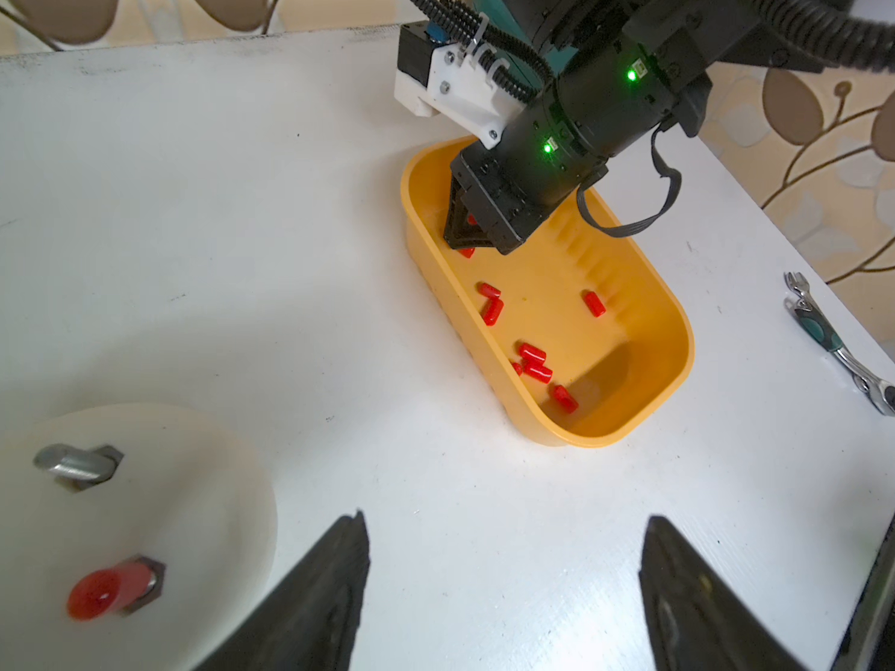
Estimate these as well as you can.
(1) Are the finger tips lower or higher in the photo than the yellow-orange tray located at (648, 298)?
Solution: In the photo, the finger tips appear lower than the yellow-orange tray located at (648, 298).
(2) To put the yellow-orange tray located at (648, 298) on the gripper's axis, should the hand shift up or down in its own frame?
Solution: In the end effector's frame, the vertical direction toward the yellow-orange tray located at (648, 298) is down.
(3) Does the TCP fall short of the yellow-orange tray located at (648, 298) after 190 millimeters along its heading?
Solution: yes
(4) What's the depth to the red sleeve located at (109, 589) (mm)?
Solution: The camera is separated from the red sleeve located at (109, 589) by 114 millimeters.
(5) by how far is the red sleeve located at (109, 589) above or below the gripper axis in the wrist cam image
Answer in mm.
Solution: In the end effector frame, the vertical misalignment between the approach axis and the red sleeve located at (109, 589) is 30 millimeters down.
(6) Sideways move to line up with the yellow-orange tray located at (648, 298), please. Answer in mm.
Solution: Measured left/right from the fingertips, the yellow-orange tray located at (648, 298) sits 122 millimeters to the right.
